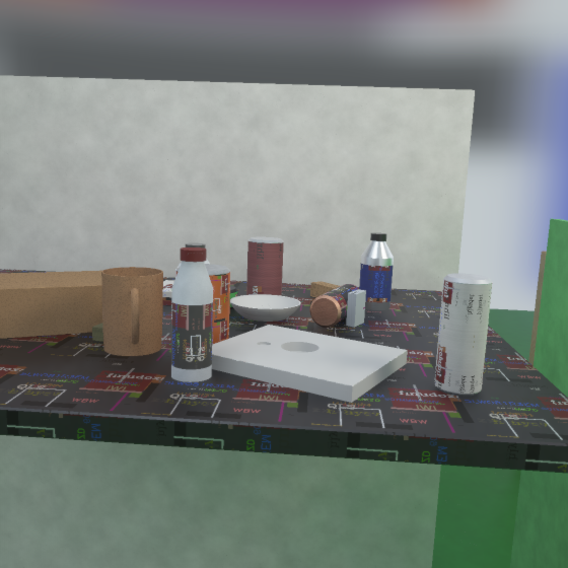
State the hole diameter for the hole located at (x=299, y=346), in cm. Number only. 5.0
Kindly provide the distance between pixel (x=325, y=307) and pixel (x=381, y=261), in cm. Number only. 19.5
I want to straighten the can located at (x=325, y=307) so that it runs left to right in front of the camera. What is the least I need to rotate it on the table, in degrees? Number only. 67
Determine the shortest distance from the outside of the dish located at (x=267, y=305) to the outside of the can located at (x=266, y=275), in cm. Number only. 1.5
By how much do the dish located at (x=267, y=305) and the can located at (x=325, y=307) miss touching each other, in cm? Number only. 2.9
